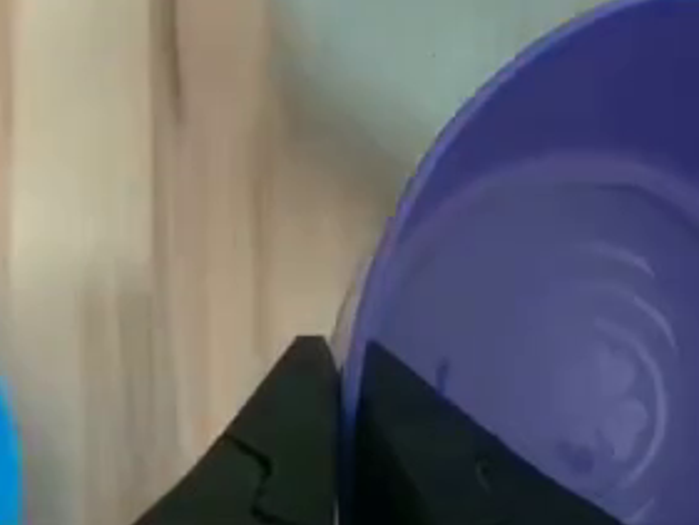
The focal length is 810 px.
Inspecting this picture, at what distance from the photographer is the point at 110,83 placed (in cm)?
26.7

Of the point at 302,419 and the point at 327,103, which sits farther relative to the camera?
the point at 327,103

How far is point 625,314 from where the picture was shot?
14.4 centimetres

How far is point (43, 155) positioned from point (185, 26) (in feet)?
0.236

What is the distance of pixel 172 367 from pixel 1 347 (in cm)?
5.0

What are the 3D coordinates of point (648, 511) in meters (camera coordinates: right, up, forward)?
(0.050, -0.042, 0.144)

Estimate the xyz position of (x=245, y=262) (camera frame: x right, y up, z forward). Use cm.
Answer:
(-3.4, 0.0, 25.8)

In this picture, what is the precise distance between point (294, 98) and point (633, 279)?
168 millimetres

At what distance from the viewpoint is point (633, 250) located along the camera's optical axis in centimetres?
14.4

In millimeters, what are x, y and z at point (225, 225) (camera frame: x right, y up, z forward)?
(-41, 12, 260)

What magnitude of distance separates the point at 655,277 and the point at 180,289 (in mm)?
148

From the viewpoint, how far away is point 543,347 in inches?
5.44

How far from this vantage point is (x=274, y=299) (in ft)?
0.841

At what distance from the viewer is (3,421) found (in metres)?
0.218

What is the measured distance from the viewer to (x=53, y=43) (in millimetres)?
267

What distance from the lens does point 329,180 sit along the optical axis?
10.90 inches

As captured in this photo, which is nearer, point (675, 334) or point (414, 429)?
point (414, 429)

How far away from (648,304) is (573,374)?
0.061 feet

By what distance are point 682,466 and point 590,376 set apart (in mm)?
24

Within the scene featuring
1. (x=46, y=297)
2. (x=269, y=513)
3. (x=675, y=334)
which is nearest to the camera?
(x=269, y=513)

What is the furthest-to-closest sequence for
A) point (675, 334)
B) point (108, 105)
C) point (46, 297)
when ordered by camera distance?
point (108, 105)
point (46, 297)
point (675, 334)

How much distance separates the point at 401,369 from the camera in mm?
95

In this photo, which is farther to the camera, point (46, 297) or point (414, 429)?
point (46, 297)
